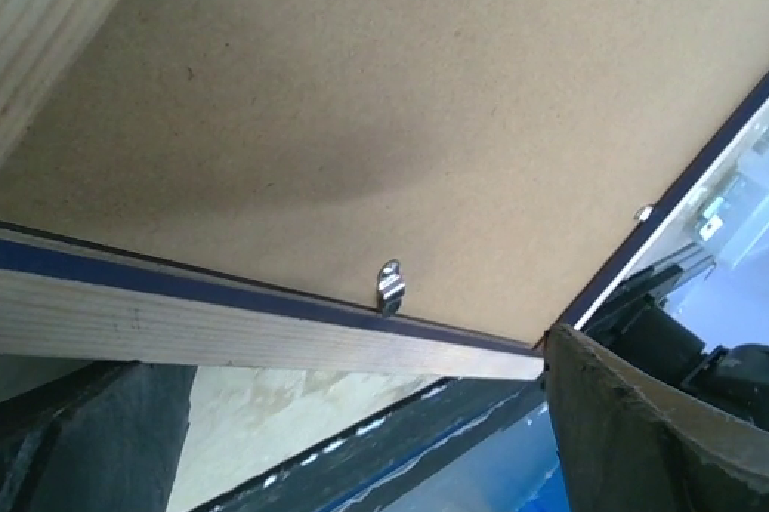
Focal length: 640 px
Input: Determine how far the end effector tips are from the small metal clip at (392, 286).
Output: 47 mm
